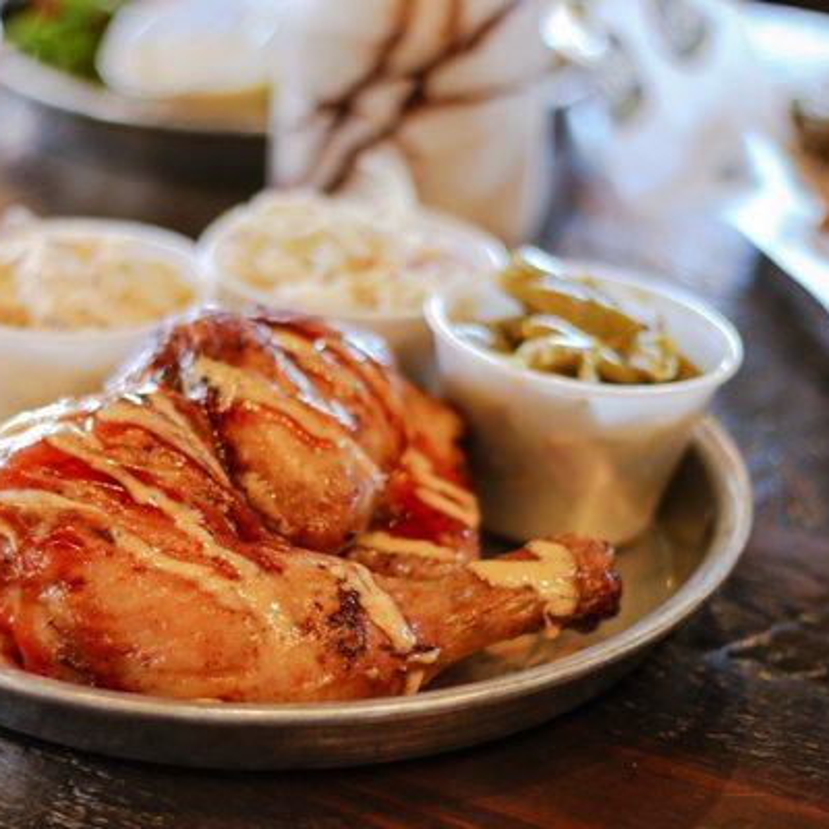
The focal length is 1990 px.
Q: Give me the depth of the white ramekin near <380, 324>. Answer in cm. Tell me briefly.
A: About 56.7 cm.
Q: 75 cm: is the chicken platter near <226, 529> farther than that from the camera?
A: nope
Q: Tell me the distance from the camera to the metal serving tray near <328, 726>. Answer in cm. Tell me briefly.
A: 41.8 cm.
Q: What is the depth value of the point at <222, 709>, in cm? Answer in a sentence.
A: It's roughly 41.4 cm from the lens.
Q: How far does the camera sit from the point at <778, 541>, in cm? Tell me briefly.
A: Around 54.2 cm.
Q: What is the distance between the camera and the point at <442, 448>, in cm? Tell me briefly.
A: Maybe 50.8 cm.
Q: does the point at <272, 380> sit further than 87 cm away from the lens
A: nope
